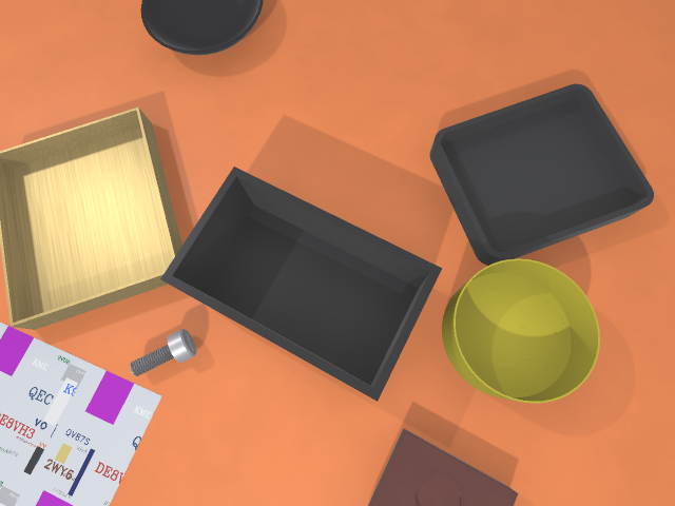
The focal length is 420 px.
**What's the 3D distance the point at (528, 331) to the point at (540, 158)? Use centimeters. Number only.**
14.6

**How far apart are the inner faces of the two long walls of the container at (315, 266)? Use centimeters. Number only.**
8.2

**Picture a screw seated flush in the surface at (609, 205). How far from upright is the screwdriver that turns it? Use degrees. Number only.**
0

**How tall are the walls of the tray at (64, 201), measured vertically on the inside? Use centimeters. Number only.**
2.3

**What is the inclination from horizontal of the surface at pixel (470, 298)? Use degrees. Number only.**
0

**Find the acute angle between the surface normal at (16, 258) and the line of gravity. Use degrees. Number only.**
90

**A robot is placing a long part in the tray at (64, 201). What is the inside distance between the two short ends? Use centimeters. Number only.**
14.8

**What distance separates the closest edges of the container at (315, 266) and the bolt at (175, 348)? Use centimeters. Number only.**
2.5

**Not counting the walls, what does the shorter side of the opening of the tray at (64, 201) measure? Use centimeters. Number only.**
12.6

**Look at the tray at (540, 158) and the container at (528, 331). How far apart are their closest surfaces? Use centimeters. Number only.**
0.6

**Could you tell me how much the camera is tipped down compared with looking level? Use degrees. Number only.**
74

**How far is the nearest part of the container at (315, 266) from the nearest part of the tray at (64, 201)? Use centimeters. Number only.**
1.1

